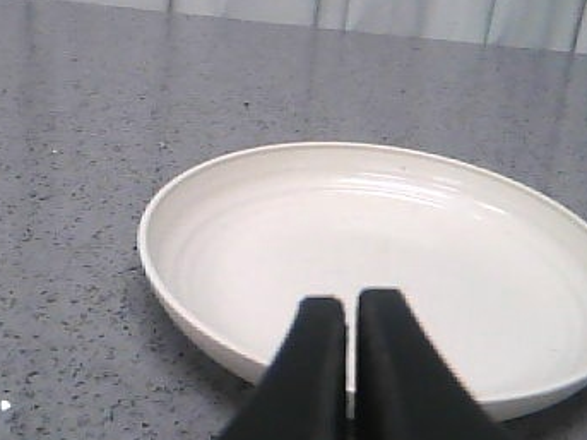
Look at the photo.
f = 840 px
If you measured from the camera, would the spot at pixel (533, 427) or the spot at pixel (403, 310) be closer?
Answer: The spot at pixel (403, 310).
Estimate depth: the white plate at pixel (502, 273). Round it. Don't use digits.
Answer: Thirty-seven centimetres.
How far does the camera sit from the spot at pixel (26, 396)? Round it. Don't use digits.
Answer: Twenty-nine centimetres.
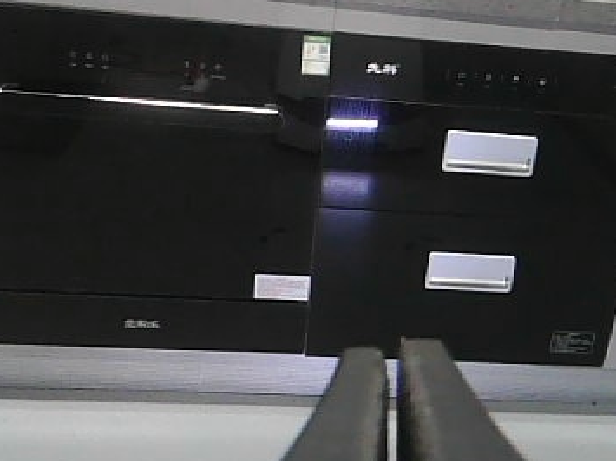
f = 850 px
If you measured from the camera, would the spot at pixel (77, 14) or the spot at pixel (110, 331) be closer?
Answer: The spot at pixel (77, 14).
Estimate depth: the spot at pixel (420, 163). Round it. Don't use digits.
Answer: One hundred forty-nine centimetres.
How far does the camera sit from the spot at pixel (33, 357)? Round it. Don't use digits.
Answer: One hundred sixty-three centimetres.
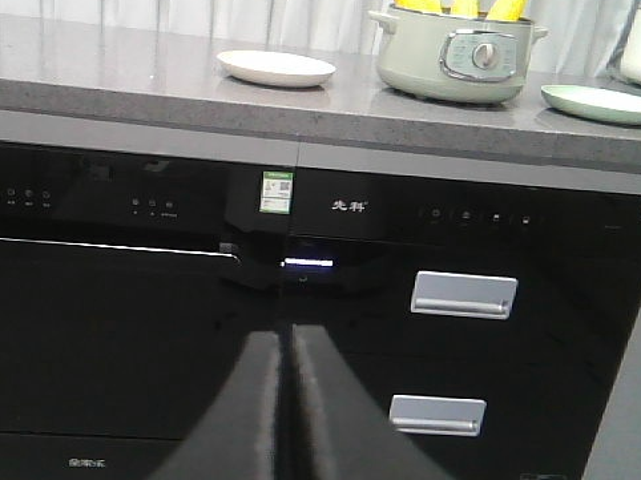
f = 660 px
If you measured from the camera, would the spot at pixel (607, 396) or the spot at pixel (636, 201) be closer?
Answer: The spot at pixel (636, 201).
Estimate depth: the spot at pixel (48, 173). Round it. Don't use digits.
Answer: Ninety-three centimetres.
How far does the camera sit from the spot at pixel (289, 297)? Round it. Don't use digits.
Answer: One hundred six centimetres.
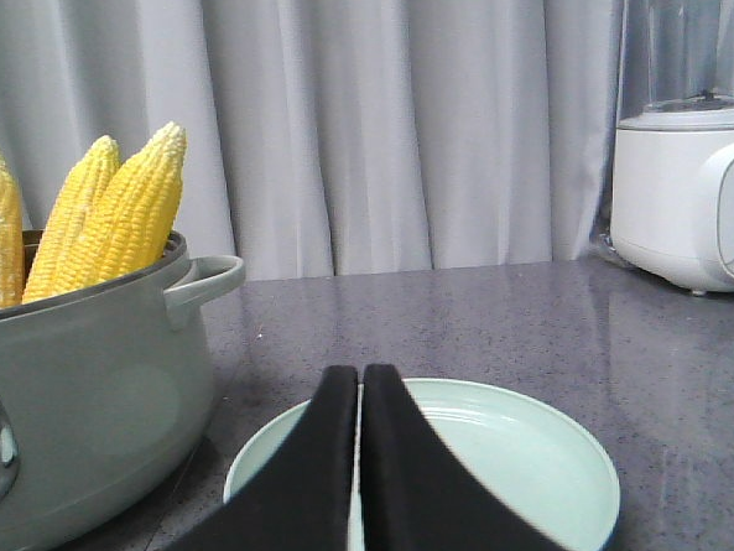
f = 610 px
If you measured from the camera, would the pot at pixel (77, 412) or the spot at pixel (671, 448) be closer?
Answer: The pot at pixel (77, 412).
Estimate depth: the white blender at pixel (690, 165). Round it. Don't use digits.
Answer: Sixty centimetres.
How far does the camera sit from the spot at pixel (579, 213)? Round it. Don't use digits.
Answer: Eighty centimetres.
